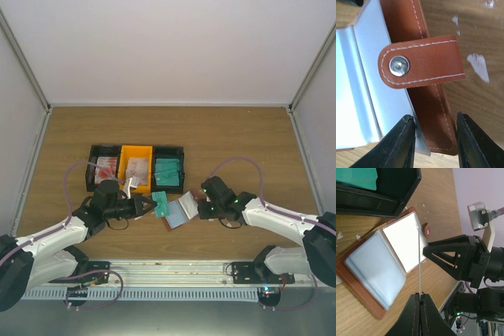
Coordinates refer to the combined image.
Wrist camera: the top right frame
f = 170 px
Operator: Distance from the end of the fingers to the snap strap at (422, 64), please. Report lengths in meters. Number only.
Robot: 0.042
